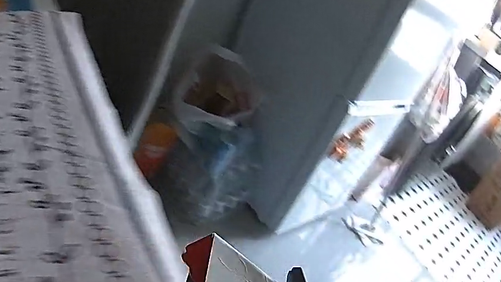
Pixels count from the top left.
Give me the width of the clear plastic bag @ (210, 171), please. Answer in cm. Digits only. 29.7
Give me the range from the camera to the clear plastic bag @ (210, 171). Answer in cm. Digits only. 110.4
